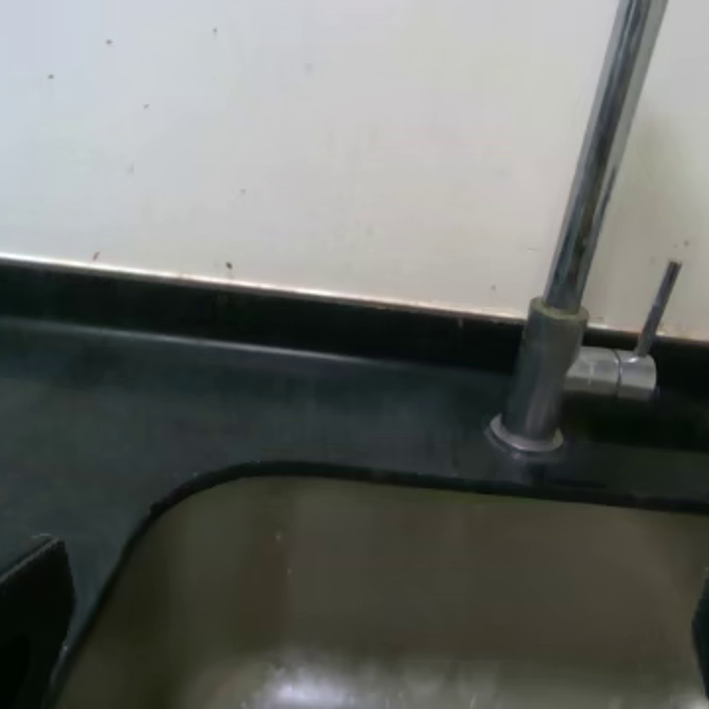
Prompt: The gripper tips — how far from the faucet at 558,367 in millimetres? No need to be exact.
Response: 337mm

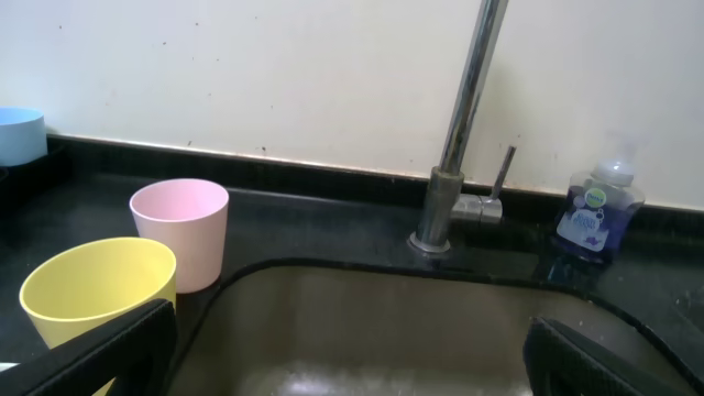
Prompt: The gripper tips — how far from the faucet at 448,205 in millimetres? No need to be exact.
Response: 337mm

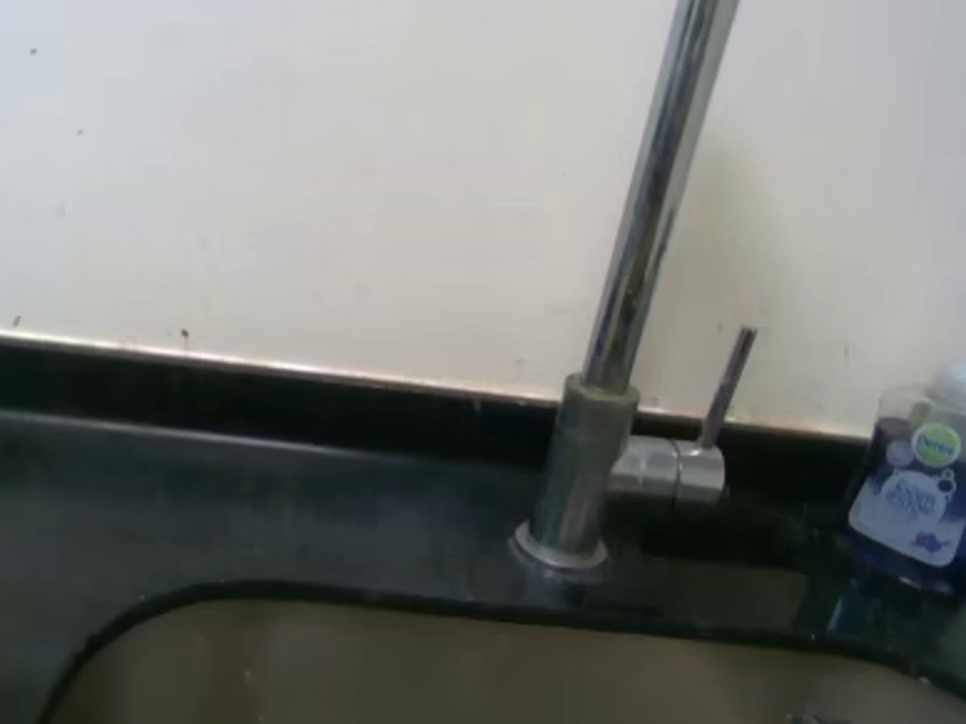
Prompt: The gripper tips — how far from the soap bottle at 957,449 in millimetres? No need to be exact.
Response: 448mm

